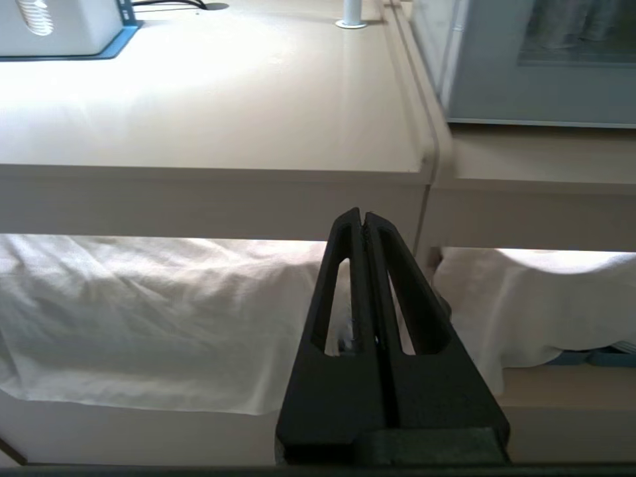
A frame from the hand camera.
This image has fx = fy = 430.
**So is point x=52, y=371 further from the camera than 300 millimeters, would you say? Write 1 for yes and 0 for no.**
1

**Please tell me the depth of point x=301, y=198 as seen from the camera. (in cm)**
Approximately 45.9 centimeters

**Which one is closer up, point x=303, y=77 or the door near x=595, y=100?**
The door near x=595, y=100

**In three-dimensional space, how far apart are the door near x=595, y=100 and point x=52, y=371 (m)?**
Approximately 0.951 meters

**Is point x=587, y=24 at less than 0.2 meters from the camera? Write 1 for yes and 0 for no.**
0

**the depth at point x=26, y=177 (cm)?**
Approximately 45.4 centimeters

